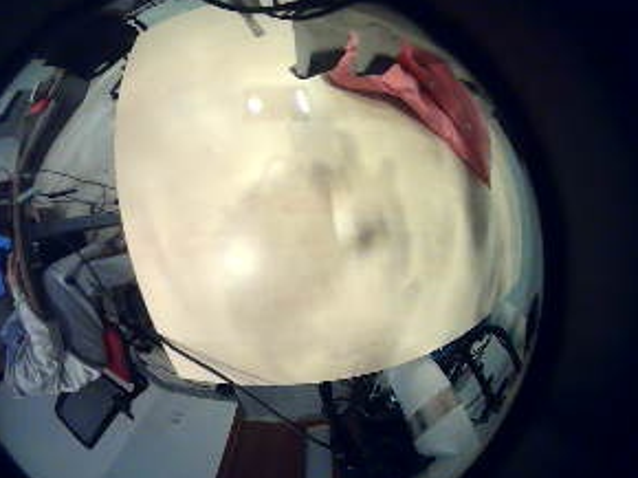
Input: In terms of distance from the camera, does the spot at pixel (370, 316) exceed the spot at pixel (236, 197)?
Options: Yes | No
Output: Yes
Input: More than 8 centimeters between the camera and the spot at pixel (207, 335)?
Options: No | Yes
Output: Yes
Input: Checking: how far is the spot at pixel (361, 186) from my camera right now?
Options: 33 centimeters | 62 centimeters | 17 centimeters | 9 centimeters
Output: 17 centimeters
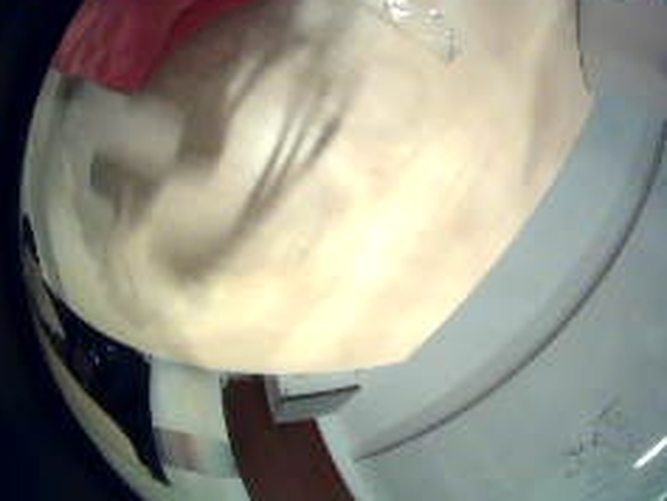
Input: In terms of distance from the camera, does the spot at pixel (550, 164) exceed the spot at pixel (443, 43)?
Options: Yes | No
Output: Yes
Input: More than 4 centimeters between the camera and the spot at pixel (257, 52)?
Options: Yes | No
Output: Yes
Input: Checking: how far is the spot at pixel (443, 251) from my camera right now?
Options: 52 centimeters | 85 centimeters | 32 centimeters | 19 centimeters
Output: 19 centimeters
